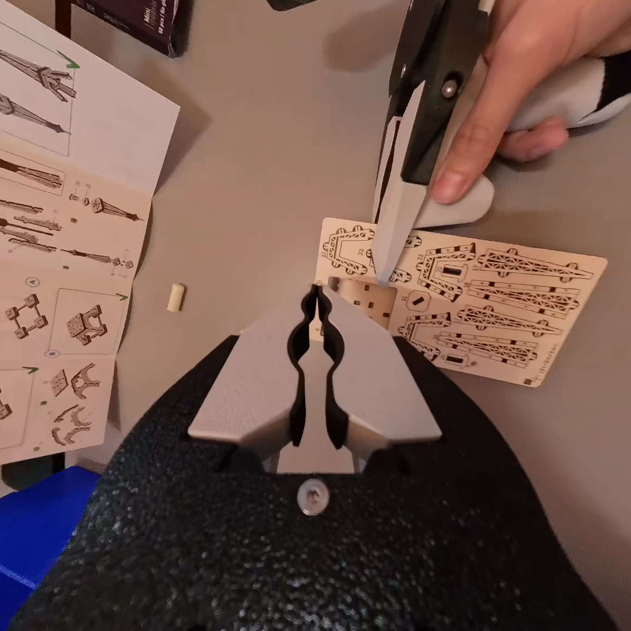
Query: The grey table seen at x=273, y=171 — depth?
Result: 8.6in, roughly.
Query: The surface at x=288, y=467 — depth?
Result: 9.7in, roughly.
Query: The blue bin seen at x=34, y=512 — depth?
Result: 9.8in, roughly.
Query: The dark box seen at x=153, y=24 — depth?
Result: 8.1in, roughly.
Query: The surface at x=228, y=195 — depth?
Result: 9.1in, roughly.
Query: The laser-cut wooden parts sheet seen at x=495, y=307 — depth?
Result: 6.5in, roughly.
